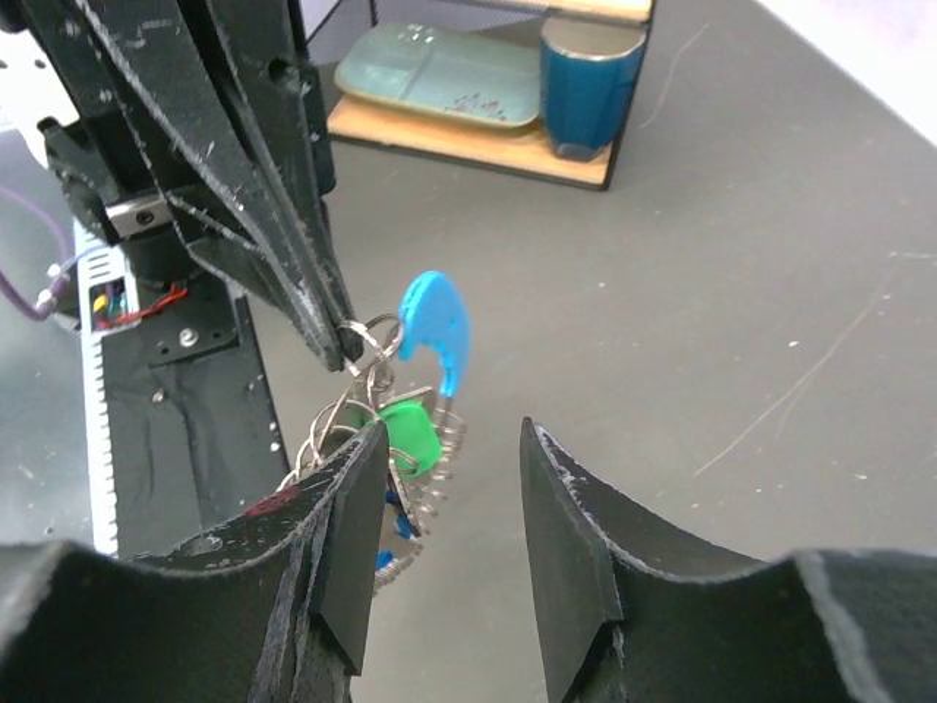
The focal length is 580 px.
Suppose the picture is drawn on a screen starting at its bottom row. Which shows up first, the blue cup at (590, 59) or the blue-headed key at (434, 315)?
A) the blue-headed key
B) the blue cup

A

Which way would you flick the blue cup at (590, 59), left or right from the camera's view, to widen its gap to the blue-headed key at (434, 315)?
A) left
B) right

B

Would pushing the blue-headed key at (434, 315) to the right, as seen from the camera, move it toward the blue cup at (590, 59)?
A) no
B) yes

B

